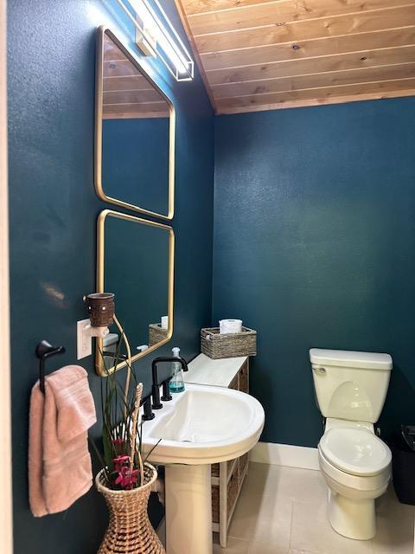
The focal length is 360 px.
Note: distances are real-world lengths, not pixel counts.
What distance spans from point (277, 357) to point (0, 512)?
1993 millimetres

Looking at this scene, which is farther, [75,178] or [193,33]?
[193,33]

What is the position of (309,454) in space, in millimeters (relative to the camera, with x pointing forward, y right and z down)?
(2516, 717, 1237)

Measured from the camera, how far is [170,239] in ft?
5.99

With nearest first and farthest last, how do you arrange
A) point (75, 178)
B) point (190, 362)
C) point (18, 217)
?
1. point (18, 217)
2. point (75, 178)
3. point (190, 362)

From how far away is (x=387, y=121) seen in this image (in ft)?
7.75

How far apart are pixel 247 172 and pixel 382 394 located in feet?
5.60

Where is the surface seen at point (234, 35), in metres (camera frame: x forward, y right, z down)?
(1.99, 0.15, -1.33)

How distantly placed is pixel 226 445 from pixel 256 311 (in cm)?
146

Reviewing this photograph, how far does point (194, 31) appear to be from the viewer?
1987 millimetres

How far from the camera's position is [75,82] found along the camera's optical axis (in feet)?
3.47

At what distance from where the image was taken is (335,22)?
1874 mm

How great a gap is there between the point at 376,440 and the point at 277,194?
1656mm

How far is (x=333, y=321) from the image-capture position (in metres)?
2.47

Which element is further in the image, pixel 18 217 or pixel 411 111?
pixel 411 111

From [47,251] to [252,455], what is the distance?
88.6 inches

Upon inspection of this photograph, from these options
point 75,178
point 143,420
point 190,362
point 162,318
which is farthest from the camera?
point 190,362

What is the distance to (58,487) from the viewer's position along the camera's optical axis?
0.88m

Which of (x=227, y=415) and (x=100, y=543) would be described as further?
(x=227, y=415)

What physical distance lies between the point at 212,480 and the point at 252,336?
0.92 m

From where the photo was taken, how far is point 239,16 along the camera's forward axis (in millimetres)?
1873

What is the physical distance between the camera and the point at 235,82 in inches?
92.4

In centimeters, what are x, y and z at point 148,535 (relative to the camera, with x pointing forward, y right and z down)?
(112, -18, 80)
